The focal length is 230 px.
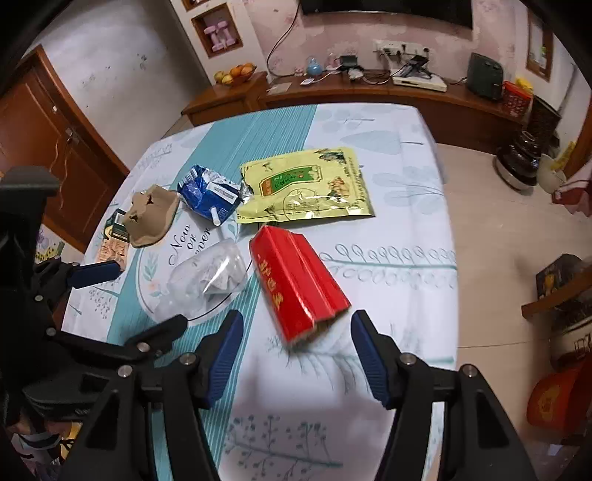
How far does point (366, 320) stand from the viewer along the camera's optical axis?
106 millimetres

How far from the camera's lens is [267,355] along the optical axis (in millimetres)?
180

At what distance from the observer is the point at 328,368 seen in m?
0.164

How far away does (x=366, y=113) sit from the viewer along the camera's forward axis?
310 millimetres

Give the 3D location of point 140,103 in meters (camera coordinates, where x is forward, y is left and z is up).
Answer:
(1.540, 1.650, 1.598)

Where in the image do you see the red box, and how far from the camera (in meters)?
(296, 281), 0.154 meters

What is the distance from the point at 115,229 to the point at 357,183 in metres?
0.361

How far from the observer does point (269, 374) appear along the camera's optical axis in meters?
0.172

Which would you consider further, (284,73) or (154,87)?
(154,87)

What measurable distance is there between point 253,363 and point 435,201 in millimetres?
245

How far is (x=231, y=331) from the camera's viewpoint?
100mm

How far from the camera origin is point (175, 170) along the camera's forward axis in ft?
1.177

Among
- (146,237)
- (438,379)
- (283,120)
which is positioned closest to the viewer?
(438,379)

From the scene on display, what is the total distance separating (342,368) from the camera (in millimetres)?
162

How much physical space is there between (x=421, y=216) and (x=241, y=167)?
0.756ft

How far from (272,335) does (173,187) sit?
30.1cm

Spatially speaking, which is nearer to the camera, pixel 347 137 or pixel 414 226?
pixel 414 226

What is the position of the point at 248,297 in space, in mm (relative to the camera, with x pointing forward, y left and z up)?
(209, 46, -41)
